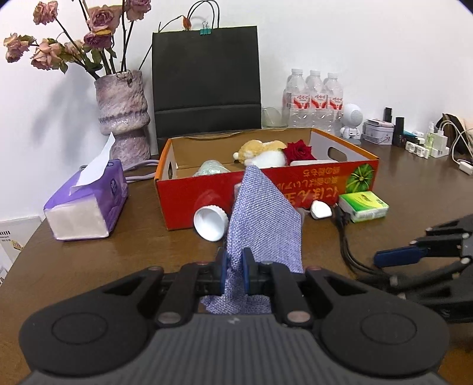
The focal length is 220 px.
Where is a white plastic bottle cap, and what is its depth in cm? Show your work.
Pixel: (210, 219)
Edges: (198, 209), (223, 234)
Span in pixels = √((223 − 198)² + (234 − 209)²) = 35 px
Real span ≈ 4.1 cm
Depth = focal length × real span / span in pixels = 220 × 4.1 / 35 = 25.8 cm
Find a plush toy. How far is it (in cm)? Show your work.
Pixel: (252, 149)
Edges: (234, 158), (277, 140)
Span in pixels = √((277 − 234)² + (158 − 140)²) = 47 px
Real span ≈ 9.5 cm
Depth = focal length × real span / span in pixels = 220 × 9.5 / 47 = 44.5 cm
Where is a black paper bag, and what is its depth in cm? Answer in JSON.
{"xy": [206, 78], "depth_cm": 45.8}
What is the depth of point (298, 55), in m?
0.553
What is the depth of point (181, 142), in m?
0.444
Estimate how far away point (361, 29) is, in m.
0.517
